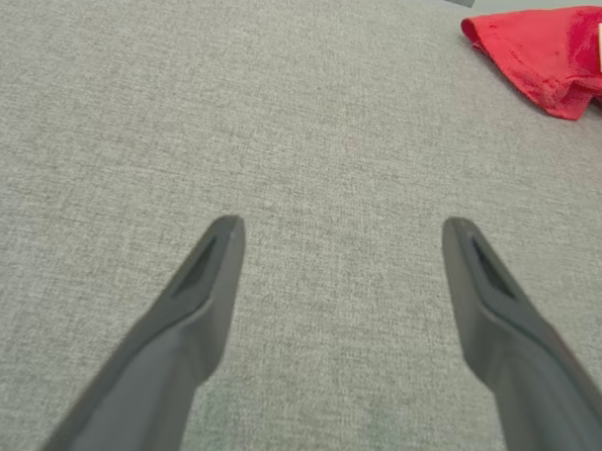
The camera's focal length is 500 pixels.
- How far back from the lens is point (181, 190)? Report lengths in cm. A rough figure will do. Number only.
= 19
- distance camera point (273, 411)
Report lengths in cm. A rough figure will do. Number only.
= 15
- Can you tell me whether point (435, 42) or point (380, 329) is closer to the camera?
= point (380, 329)
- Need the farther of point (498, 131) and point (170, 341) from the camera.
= point (498, 131)
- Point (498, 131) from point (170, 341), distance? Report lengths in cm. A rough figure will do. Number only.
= 23
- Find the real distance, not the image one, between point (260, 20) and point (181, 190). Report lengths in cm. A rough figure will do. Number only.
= 14
